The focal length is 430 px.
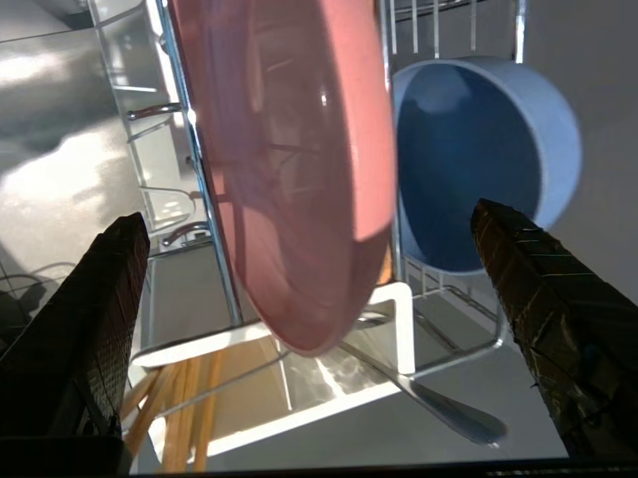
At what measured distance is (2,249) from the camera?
678 millimetres

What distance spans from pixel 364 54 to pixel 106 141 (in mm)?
678

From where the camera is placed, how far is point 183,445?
20.3 cm

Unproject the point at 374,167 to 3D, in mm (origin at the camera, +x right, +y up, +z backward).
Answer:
(14, 18, -110)

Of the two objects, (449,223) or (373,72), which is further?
(449,223)

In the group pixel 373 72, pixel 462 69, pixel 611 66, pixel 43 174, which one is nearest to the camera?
pixel 373 72

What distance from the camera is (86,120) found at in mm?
654

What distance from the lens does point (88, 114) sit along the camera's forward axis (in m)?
0.65

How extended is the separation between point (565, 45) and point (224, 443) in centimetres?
33.6

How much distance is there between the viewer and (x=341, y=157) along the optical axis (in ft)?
0.37

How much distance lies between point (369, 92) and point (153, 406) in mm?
175

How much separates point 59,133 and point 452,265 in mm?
666

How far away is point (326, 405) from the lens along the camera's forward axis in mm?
240

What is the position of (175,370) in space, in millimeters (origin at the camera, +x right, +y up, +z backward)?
(-74, -68, -216)

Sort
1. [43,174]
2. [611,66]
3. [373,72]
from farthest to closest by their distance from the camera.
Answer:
[43,174] → [611,66] → [373,72]

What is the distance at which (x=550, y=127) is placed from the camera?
181mm

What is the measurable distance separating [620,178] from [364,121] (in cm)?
26.9

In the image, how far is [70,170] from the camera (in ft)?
2.20

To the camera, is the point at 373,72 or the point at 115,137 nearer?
the point at 373,72

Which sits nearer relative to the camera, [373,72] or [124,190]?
[373,72]

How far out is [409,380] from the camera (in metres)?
0.25

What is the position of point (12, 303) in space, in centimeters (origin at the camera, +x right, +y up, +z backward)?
(-53.5, -11.2, -70.5)

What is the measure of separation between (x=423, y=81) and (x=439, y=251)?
0.08m
